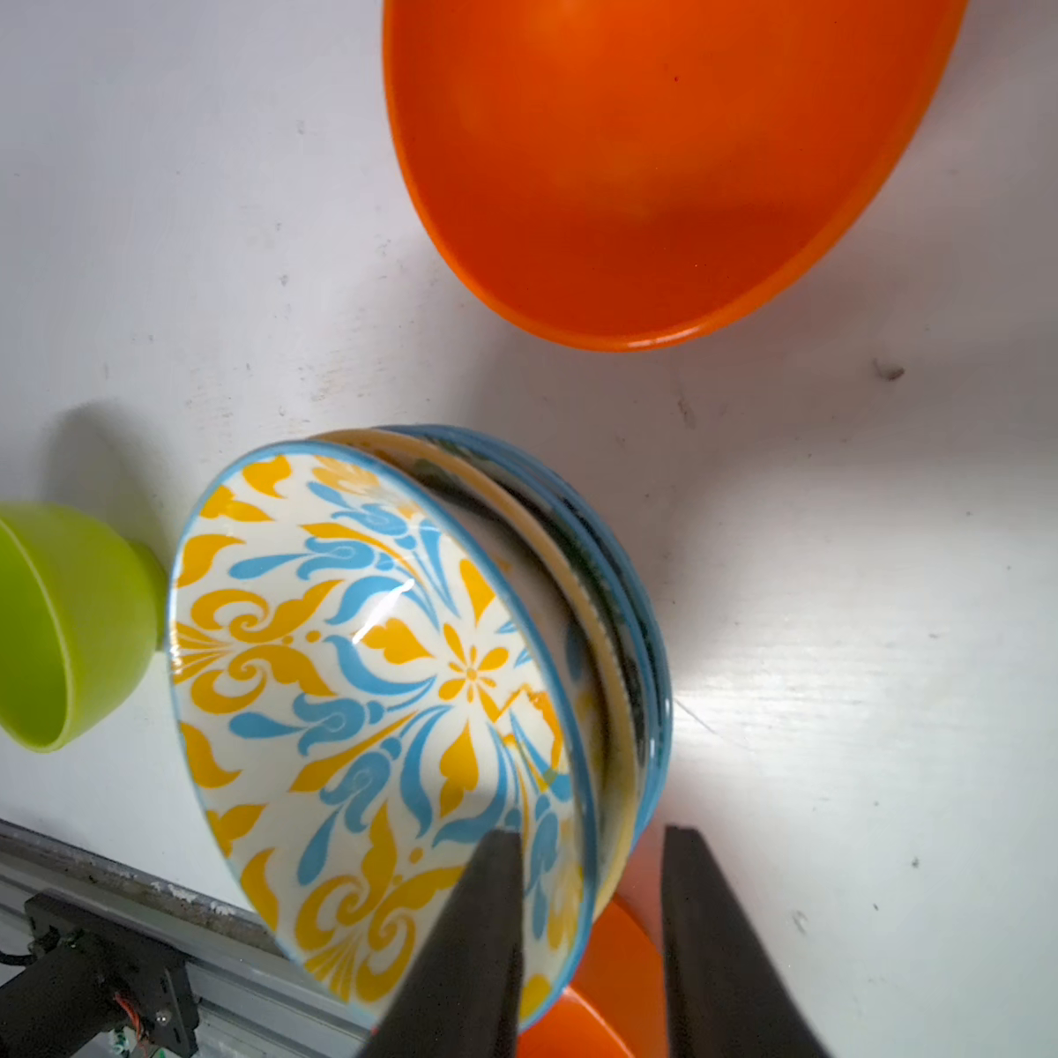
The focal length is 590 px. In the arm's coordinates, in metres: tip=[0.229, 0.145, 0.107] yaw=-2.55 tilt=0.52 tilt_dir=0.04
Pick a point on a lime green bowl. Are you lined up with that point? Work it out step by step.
Lime green bowl: pixel (53, 589)
Spot straight below the gripper: (602, 842)
Offset right in the picture ≈ -0.263 m
Offset up in the picture ≈ -0.005 m (as if seen from straight overhead; perspective puts the point's pixel above the landing spot)
Picture right, in the arm's axes = (cos(yaw), sin(yaw)) = (cos(-2.55), sin(-2.55)) = (-0.830, -0.558)
Picture up, in the arm's axes = (-sin(yaw), cos(yaw)) = (0.558, -0.830)
Move = offset right * picture right + offset up * picture up = -0.263 * (-0.830, -0.558) + (-0.005) * (0.558, -0.830) = (0.216, 0.151) m
Goal = tip + move = (0.229, 0.145) + (0.216, 0.151) = (0.445, 0.296) m
Length of the move = sqrt(0.216^2 + 0.151^2) = 0.264 m
Lined up (within 0.02 m)? 0.264 >= 0.02, so no
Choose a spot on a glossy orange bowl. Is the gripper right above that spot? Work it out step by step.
Glossy orange bowl: pixel (647, 152)
Spot straight below the gripper: (602, 842)
Offset right in the picture ≈ -0.025 m (as if seen from straight overhead; perspective puts the point's pixel right of the landing spot)
Offset up in the picture ≈ 0.125 m
Picture right, in the arm's axes = (cos(yaw), sin(yaw)) = (cos(-2.55), sin(-2.55)) = (-0.830, -0.558)
Picture up, in the arm's axes = (-sin(yaw), cos(yaw)) = (0.558, -0.830)
Move = offset right * picture right + offset up * picture up = -0.025 * (-0.830, -0.558) + 0.125 * (0.558, -0.830) = (0.091, -0.090) m
Goal = tip + move = (0.229, 0.145) + (0.091, -0.090) = (0.320, 0.055) m
Length of the move = sqrt(0.091^2 + (-0.090)^2) = 0.128 m
Lined up (within 0.02 m)? 0.128 >= 0.02, so no
